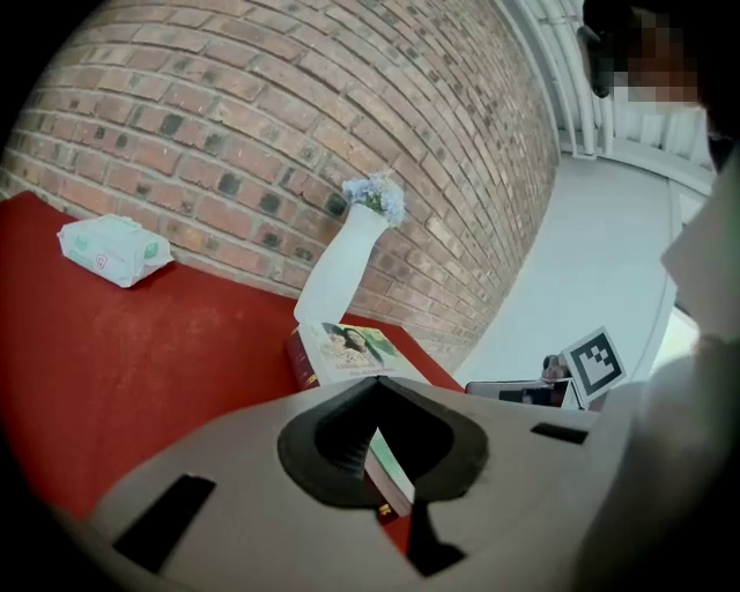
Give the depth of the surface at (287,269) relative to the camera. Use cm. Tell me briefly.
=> Around 35.3 centimetres.
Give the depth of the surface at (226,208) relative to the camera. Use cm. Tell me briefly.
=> Around 24.5 centimetres.
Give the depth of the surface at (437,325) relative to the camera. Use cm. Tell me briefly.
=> Around 74.6 centimetres.
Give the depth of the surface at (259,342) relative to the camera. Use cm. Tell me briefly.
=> Around 21.0 centimetres.
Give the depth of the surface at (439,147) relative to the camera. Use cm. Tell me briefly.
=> Around 38.3 centimetres.
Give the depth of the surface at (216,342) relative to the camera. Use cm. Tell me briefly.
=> Around 16.4 centimetres.
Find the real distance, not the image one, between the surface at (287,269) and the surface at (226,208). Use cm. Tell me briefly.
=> Roughly 17.2 centimetres in a straight line.
